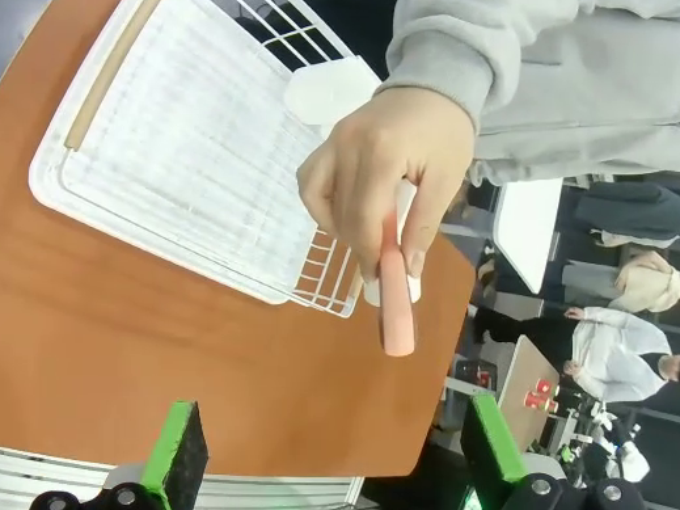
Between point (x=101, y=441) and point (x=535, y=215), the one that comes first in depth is point (x=101, y=441).
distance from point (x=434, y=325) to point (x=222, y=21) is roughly 33in
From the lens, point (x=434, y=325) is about 44in away.
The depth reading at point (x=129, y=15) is 18in.
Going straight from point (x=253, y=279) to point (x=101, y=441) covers 12in.
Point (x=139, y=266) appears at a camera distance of 21in.
